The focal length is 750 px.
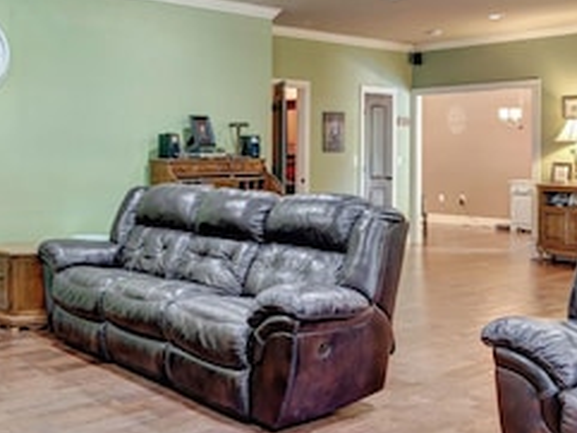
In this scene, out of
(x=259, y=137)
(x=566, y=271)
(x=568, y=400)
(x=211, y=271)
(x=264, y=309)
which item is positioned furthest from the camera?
(x=566, y=271)

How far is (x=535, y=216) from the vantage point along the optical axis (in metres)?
9.62

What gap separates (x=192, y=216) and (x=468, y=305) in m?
2.90

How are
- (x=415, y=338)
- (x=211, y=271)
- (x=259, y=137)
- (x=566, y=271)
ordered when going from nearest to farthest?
(x=211, y=271) < (x=415, y=338) < (x=259, y=137) < (x=566, y=271)

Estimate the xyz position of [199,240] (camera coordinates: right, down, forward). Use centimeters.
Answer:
(-57, 15, 478)

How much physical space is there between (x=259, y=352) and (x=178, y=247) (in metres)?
1.48

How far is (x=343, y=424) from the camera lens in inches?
148

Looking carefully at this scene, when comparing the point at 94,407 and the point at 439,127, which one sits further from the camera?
the point at 439,127

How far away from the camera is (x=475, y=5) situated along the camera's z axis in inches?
309

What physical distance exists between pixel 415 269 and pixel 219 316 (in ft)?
17.0

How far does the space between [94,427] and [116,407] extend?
279mm

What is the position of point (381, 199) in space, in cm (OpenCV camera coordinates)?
(113, -25, 1043)

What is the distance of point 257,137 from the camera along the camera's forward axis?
293 inches

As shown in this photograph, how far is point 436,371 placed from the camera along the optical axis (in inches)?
189

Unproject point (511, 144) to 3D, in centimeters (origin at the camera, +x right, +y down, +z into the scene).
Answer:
(335, -118, 1297)

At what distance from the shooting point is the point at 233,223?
15.2 ft

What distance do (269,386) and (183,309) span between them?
2.07ft

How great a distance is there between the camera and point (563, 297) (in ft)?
24.2

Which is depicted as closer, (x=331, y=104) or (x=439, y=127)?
(x=331, y=104)

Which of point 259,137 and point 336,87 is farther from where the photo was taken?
point 336,87

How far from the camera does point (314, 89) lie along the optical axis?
9278 mm

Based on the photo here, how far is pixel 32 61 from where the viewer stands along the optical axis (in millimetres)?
5555

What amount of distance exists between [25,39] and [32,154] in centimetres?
91
